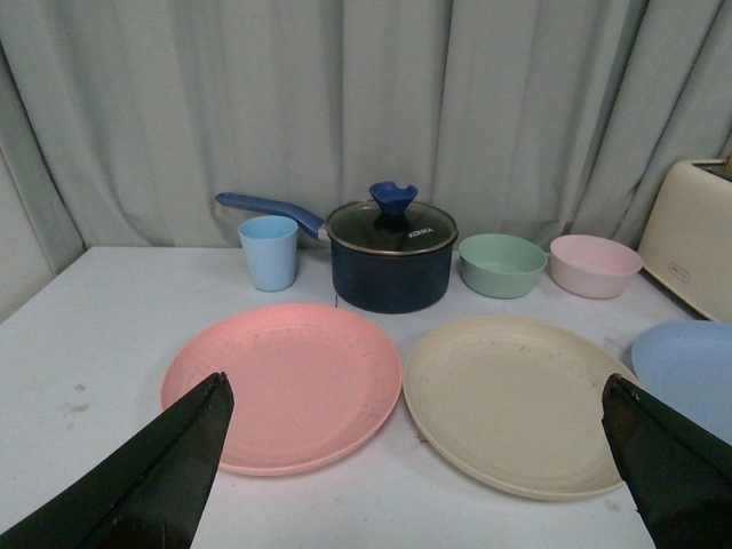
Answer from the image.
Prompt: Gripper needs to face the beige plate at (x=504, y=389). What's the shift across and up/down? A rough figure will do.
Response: right by 5 in; down by 10 in

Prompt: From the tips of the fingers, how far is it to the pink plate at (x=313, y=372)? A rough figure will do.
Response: 16 in

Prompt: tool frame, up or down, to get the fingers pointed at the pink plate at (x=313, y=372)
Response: down

